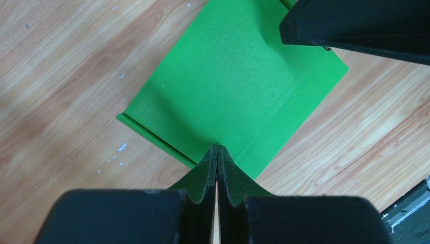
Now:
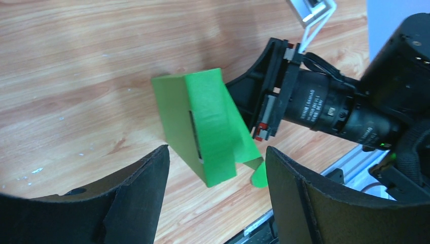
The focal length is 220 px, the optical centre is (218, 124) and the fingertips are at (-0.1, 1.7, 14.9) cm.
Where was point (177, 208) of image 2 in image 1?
[309, 163]
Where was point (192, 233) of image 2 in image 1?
[340, 193]
